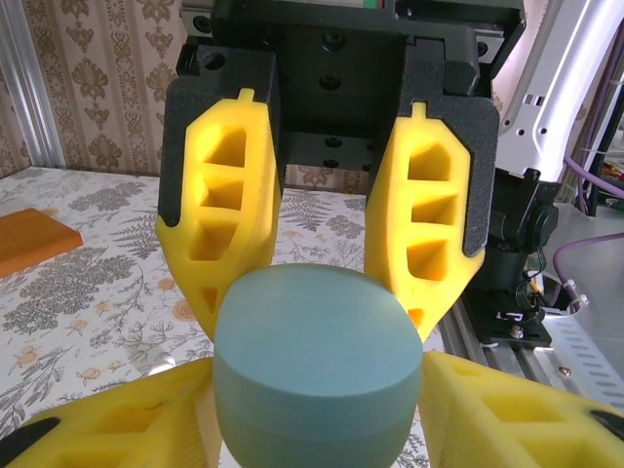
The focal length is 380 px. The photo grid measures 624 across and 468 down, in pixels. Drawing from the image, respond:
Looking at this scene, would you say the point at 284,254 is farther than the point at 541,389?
Yes

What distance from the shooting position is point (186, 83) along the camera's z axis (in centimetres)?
9.5

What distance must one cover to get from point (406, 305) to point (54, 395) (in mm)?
323

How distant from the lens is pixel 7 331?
1.146 ft

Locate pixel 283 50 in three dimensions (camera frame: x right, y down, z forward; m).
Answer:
(-0.009, -0.051, 0.105)

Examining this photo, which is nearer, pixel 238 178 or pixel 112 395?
pixel 112 395

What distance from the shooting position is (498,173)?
373mm

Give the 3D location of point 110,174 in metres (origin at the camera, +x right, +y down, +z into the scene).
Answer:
(-0.383, -0.113, 0.706)

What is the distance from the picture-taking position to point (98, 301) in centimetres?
39.4

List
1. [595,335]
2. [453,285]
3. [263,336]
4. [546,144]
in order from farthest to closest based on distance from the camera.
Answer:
[595,335]
[546,144]
[453,285]
[263,336]

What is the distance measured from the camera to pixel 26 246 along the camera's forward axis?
17.61 inches

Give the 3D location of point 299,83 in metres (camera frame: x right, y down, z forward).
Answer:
(-0.005, -0.046, 0.116)

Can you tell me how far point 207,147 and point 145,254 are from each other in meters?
0.427

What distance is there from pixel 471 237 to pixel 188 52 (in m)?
0.101

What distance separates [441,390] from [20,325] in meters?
0.420

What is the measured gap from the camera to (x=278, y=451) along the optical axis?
60mm

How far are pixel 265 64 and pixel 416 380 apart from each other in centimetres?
8.2

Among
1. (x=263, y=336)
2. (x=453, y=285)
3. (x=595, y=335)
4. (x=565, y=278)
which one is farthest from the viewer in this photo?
(x=565, y=278)

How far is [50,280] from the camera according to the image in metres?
0.420

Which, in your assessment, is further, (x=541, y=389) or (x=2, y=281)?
(x=2, y=281)

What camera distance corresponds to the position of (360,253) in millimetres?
508

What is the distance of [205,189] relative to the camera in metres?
0.097

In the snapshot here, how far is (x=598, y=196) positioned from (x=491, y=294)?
0.422 metres
